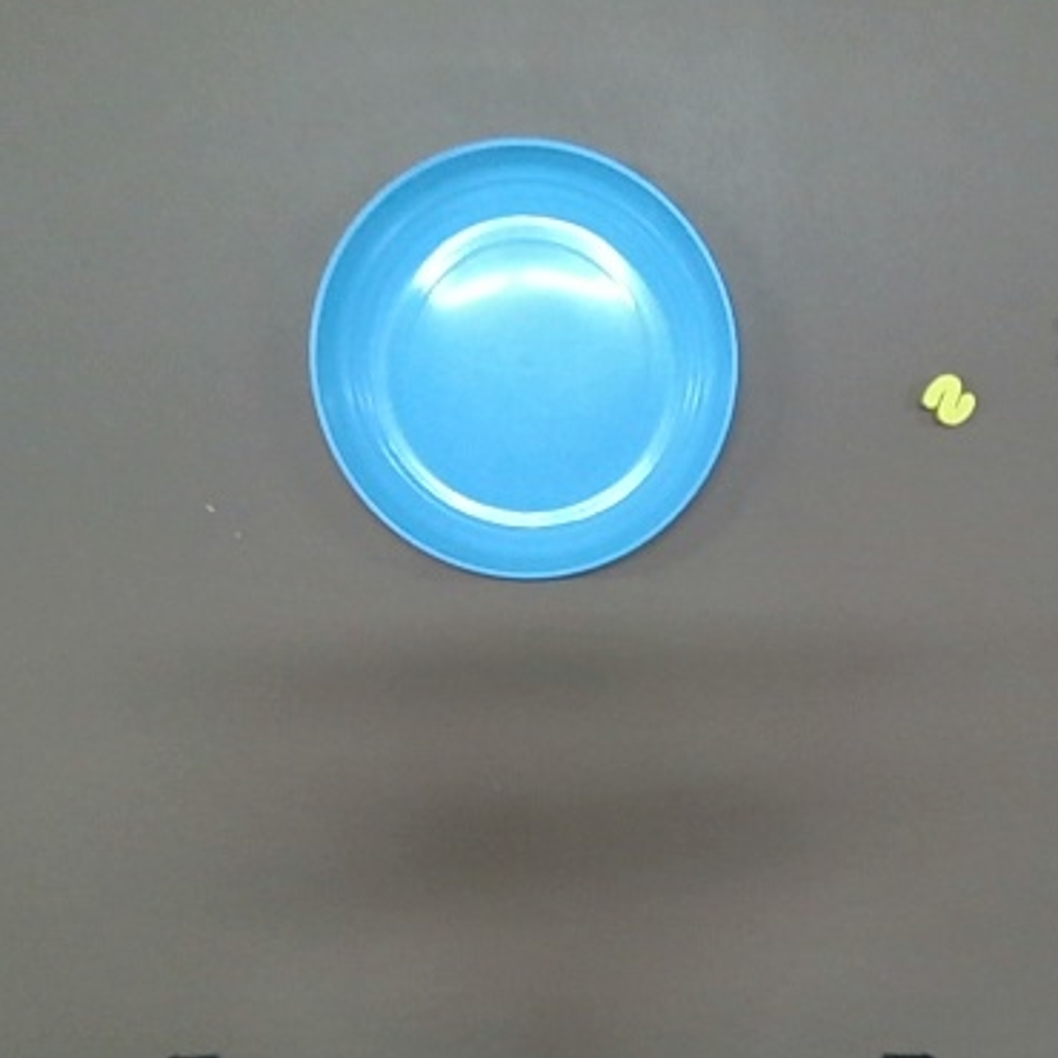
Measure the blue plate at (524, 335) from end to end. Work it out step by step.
Real size ≈ 19.7 cm
Endpoints: (523, 141), (523, 576)
Apparent size = 576 − 141 = 435 px
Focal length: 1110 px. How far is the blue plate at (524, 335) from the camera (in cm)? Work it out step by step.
Distance = focal length × real size ÷ apparent size = 1110 × 19.7 ÷ 435 = 50.3 cm
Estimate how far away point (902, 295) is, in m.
0.533
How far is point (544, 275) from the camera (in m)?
0.518
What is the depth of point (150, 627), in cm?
55.7
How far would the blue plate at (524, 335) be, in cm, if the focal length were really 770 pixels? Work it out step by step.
Distance = focal length × real size ÷ apparent size = 770 × 19.7 ÷ 435 = 34.9 cm
